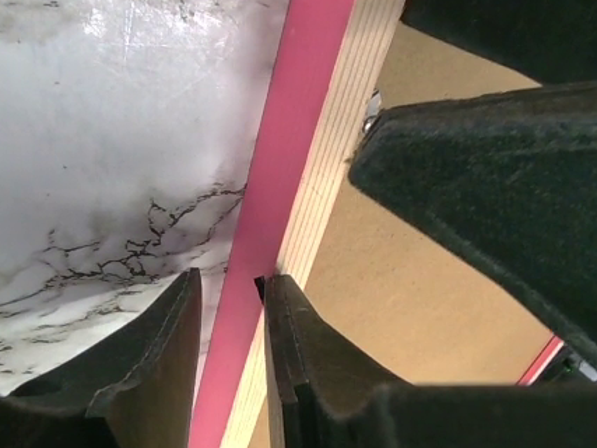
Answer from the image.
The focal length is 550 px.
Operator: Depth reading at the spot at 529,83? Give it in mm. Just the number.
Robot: 171
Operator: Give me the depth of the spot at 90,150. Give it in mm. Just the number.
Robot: 114
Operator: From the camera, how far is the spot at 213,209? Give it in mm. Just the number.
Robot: 147
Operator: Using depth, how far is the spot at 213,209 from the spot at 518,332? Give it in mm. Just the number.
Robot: 276
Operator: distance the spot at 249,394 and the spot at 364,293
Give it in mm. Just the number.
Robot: 56
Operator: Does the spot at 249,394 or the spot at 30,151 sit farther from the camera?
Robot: spot at 249,394
